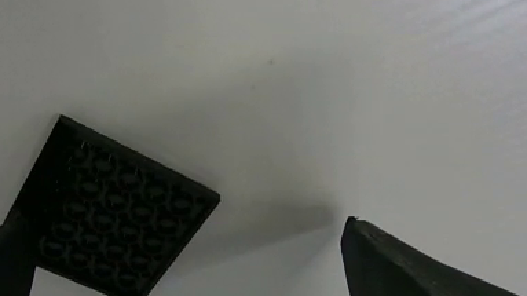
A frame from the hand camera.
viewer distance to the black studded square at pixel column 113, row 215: 15 centimetres
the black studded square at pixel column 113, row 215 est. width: 5 centimetres
